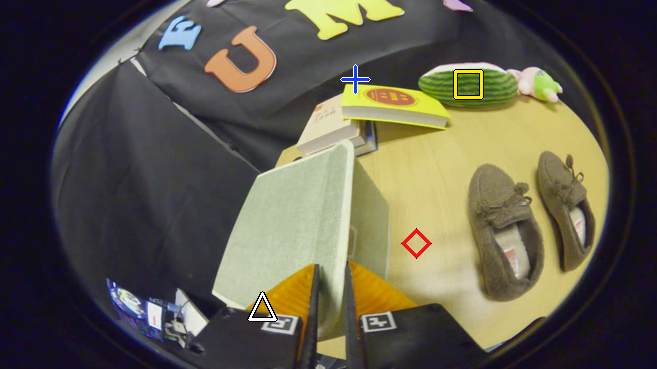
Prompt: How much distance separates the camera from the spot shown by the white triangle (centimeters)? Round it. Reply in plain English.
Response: Roughly 8cm from the viewpoint.

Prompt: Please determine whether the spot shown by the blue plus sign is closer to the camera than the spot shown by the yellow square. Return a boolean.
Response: false

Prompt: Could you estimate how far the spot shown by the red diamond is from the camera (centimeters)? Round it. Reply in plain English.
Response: Its depth is about 28cm.

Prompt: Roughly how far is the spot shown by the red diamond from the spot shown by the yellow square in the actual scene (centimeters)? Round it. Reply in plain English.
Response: 45cm

